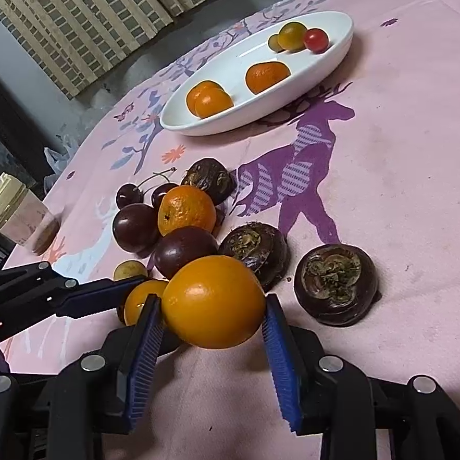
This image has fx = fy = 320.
If the arm swaps the places of the yellow fruit seen at 290,37 and the orange seen at 212,300, which way does the orange seen at 212,300 travel in the image, right or left?
Answer:
right
When pixel columns are numbered from the left, which object has the smaller column index, the yellow fruit seen at 290,37 or the orange seen at 212,300?
Answer:
the orange
Would a stick that only spans the distance from the camera to the orange seen at 212,300 be long enough to touch the yellow fruit seen at 290,37 from the camera?
Answer:
no
